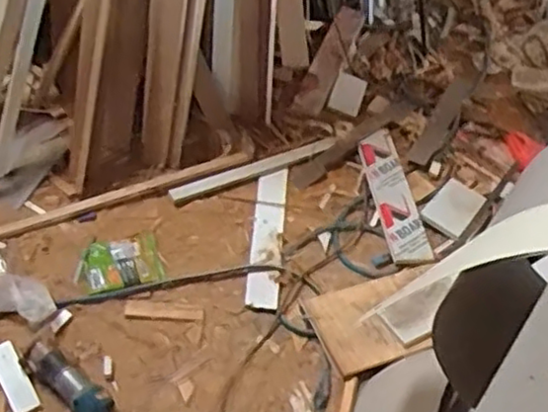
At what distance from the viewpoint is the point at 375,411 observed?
1.51 m

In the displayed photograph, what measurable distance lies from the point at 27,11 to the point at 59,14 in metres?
0.10

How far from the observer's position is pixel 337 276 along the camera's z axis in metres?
1.83

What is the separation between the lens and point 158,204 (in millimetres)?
1891

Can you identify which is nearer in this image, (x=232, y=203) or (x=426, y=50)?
(x=232, y=203)

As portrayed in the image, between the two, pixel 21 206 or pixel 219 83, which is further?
pixel 219 83

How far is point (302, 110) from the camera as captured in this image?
2205 millimetres

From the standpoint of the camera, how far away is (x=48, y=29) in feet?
6.78

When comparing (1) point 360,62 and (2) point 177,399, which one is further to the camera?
(1) point 360,62

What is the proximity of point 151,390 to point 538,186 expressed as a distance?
945 mm

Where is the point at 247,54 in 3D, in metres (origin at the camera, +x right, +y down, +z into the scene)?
(-0.081, -0.456, 2.114)

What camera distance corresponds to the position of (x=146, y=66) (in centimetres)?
204.4

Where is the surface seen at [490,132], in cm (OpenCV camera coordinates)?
(68.2, -23.0, 221.0)

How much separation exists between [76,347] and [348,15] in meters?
1.53

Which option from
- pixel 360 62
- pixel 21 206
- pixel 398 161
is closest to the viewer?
pixel 21 206

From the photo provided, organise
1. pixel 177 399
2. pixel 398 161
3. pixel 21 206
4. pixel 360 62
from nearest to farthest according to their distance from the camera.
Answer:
1. pixel 177 399
2. pixel 21 206
3. pixel 398 161
4. pixel 360 62

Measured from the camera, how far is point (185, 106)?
2.09 m

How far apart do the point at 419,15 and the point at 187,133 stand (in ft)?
3.34

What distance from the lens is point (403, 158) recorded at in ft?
7.05

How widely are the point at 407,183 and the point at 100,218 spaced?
865 millimetres

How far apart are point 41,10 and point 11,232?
732 mm

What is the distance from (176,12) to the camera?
206.8 cm

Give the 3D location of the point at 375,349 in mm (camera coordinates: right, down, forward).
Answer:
(241, 339, 1651)
